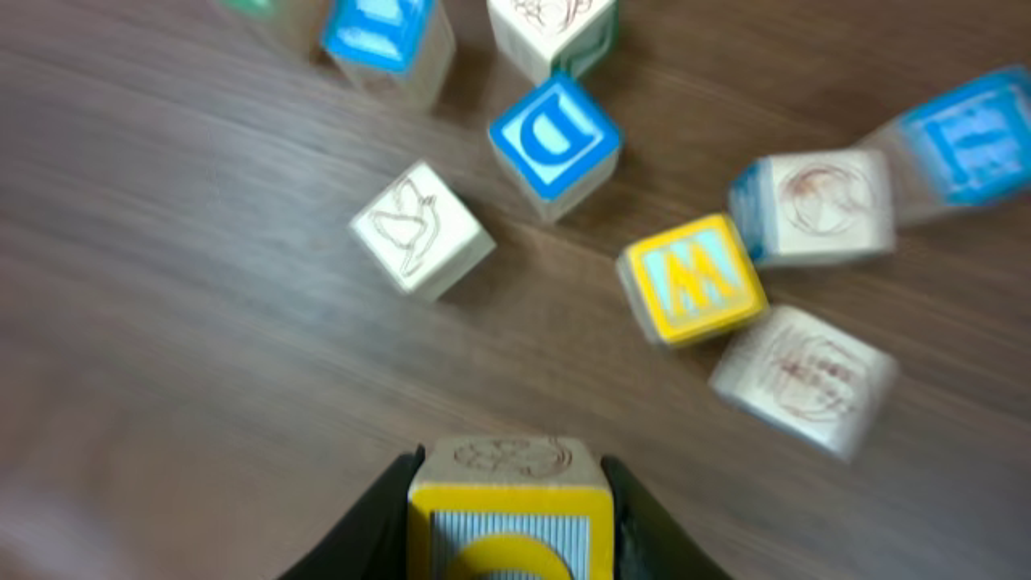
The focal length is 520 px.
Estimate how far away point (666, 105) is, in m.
0.183
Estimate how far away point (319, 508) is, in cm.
18.2
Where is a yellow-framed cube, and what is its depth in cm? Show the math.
Position in the image: (688, 279)
Edges: (670, 230), (711, 333)
Apparent size = √((711 − 670)² + (333 − 230)²) = 111 px
Physical size ≈ 3.1 cm
Distance from the camera = focal length × physical size / apparent size = 520 × 3.1 / 111 = 14.5 cm
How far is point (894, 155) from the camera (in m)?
0.153
